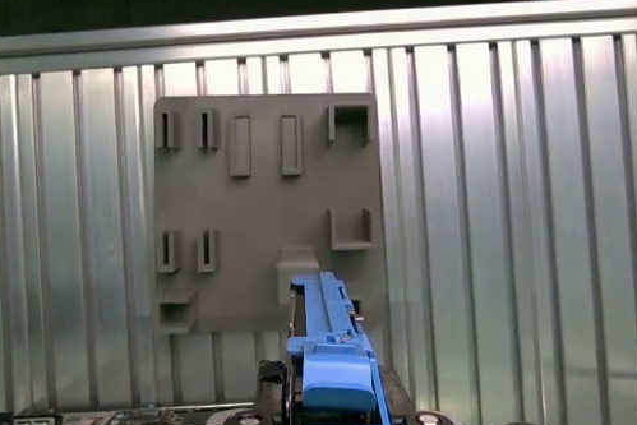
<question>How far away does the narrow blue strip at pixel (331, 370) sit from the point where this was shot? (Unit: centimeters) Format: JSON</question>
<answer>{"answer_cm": 12.4}</answer>
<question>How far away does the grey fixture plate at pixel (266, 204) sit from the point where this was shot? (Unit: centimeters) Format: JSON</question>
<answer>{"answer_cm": 46.2}</answer>
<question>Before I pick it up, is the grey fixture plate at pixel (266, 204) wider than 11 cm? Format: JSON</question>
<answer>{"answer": true}</answer>
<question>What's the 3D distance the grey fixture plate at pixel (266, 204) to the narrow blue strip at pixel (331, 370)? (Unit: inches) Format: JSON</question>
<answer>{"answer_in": 13.4}</answer>
